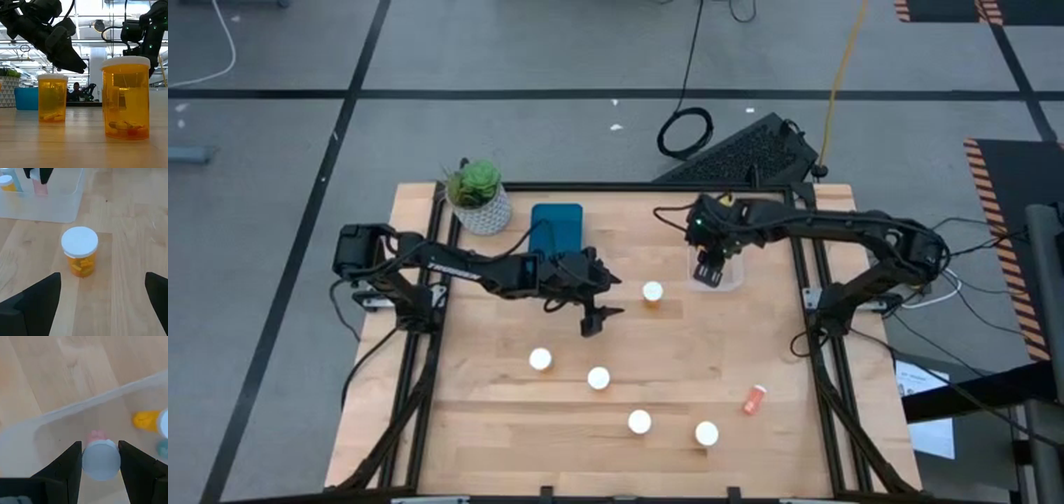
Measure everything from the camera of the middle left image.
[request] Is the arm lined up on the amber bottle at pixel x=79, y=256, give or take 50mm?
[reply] Yes.
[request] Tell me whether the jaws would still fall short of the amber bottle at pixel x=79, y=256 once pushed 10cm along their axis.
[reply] No.
